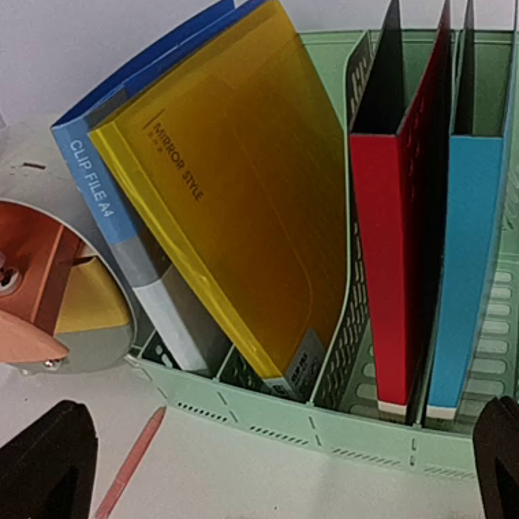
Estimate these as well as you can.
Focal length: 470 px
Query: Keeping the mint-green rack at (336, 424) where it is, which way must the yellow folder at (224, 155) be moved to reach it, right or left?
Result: Right.
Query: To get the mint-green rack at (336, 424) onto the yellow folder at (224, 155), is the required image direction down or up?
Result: Up.
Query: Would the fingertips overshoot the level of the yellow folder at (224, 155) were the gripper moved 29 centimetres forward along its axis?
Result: Yep.
